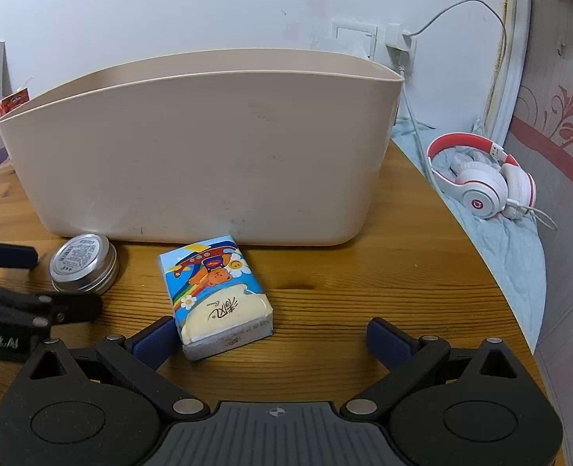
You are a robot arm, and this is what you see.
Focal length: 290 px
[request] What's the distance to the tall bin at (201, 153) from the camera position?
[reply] 0.142 meters.
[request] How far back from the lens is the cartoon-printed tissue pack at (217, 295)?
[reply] Maybe 0.141 meters.
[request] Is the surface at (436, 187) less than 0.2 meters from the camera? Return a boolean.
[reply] False
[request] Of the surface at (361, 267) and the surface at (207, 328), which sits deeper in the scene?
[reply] It's the surface at (361, 267).
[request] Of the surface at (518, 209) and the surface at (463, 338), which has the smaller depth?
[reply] I'd say the surface at (463, 338).
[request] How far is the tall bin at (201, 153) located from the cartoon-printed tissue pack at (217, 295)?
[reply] Around 0.072 meters, point to point.
